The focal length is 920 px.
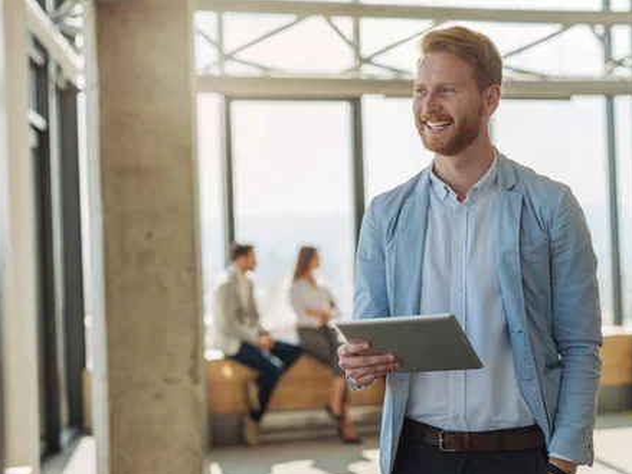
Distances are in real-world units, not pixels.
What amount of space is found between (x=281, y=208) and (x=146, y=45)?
163 inches

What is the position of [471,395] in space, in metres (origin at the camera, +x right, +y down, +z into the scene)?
(0.32, 0.33, 1.91)

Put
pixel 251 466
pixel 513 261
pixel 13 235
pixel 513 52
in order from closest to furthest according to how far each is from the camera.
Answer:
pixel 513 261 < pixel 13 235 < pixel 251 466 < pixel 513 52

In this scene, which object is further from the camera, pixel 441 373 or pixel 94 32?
pixel 94 32

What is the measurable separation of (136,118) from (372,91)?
410 centimetres

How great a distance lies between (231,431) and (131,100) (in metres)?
4.23

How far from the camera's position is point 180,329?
4.69 m

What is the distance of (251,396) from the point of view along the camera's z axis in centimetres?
789

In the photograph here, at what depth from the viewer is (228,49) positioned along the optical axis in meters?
8.42

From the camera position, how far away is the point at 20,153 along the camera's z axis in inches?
172

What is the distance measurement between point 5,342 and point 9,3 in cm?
324

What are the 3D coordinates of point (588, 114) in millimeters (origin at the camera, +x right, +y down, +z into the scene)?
(2748, -1236, 9340)

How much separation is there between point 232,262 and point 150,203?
130 inches

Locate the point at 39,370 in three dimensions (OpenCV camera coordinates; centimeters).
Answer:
(-216, 104, 718)

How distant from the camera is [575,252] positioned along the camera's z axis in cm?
190

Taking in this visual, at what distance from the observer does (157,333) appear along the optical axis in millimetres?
4666

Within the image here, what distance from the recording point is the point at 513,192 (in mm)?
1946

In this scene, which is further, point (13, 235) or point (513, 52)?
point (513, 52)

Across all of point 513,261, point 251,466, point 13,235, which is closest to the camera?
point 513,261

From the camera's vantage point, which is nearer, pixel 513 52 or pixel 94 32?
pixel 94 32

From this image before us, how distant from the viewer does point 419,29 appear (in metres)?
8.71

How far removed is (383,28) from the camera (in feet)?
29.1

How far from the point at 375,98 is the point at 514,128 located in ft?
4.90
